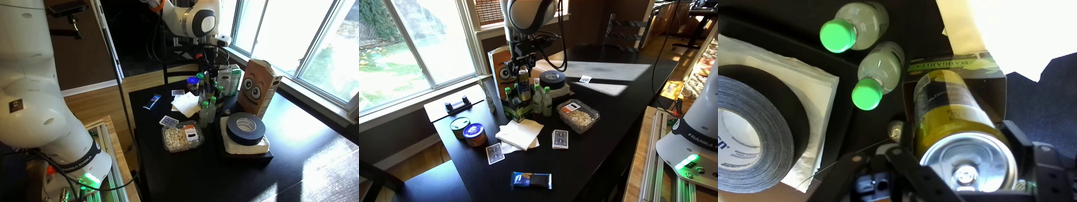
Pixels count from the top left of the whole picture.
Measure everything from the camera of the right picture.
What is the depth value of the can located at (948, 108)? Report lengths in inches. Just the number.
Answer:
6.2
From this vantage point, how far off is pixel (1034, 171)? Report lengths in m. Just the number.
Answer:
0.098
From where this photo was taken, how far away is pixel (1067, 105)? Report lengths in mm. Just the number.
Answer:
380
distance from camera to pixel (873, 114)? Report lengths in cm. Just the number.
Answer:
41.6
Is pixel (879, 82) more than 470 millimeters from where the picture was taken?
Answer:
No
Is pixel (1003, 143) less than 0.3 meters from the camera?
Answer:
Yes
